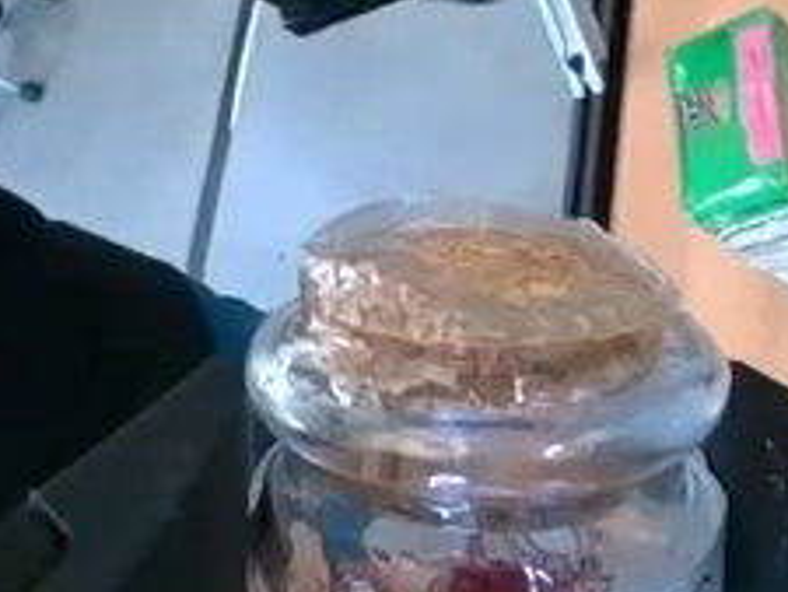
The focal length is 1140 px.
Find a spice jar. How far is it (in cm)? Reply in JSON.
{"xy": [488, 369], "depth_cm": 7.9}
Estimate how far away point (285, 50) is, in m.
2.514
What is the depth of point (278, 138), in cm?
242.2
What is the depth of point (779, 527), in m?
0.085
